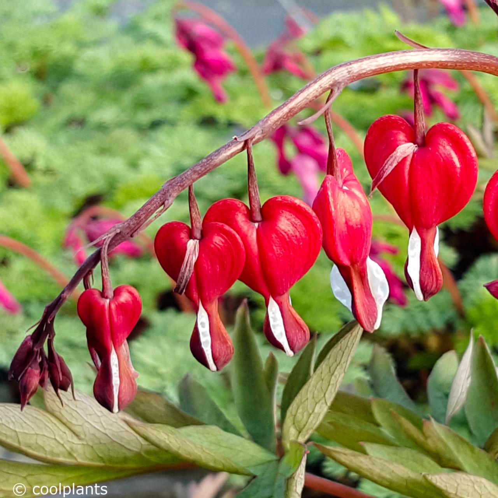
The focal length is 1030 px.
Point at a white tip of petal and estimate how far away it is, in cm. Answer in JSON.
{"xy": [377, 287], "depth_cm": 16.2}
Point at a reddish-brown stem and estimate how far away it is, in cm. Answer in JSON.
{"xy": [331, 148], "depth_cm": 15.6}
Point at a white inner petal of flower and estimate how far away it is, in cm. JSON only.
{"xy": [417, 260], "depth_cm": 16.3}
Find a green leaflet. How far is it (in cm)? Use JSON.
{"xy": [251, 383], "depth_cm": 20.6}
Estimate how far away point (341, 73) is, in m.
0.154
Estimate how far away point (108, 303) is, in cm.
16.0
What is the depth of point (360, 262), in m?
0.159
